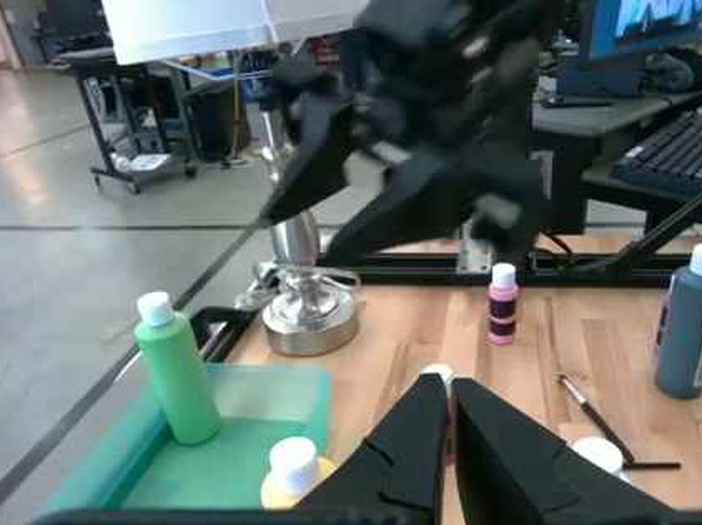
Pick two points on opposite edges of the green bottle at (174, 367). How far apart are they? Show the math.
Real size: about 3.9 cm
Edge pixels: (151, 376), (199, 359)
Size in the image = sqrt((199 - 151)^2 + (376 - 359)^2) = 51 px
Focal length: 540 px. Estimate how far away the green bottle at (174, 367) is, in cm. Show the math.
Depth = focal length * real size / size in the image = 540 * 3.9 / 51 = 41.3 cm
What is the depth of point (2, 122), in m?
4.573
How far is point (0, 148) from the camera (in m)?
4.115
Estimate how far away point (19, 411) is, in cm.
179.1
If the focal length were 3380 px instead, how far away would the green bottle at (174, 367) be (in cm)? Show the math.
Depth = focal length * real size / size in the image = 3380 * 3.9 / 51 = 258.5 cm
